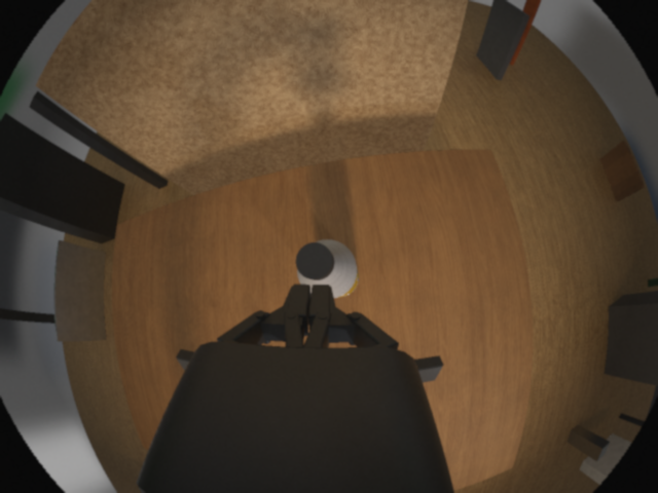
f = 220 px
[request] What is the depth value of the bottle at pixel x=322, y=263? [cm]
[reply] ~17.6 cm
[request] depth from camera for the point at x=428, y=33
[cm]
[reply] ~32.4 cm
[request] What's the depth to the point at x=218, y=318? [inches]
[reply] ~15.3 in
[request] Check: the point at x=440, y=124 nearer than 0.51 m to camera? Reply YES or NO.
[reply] NO
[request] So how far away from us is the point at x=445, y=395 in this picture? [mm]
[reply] ~299 mm
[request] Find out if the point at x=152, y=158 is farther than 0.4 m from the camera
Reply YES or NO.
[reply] YES
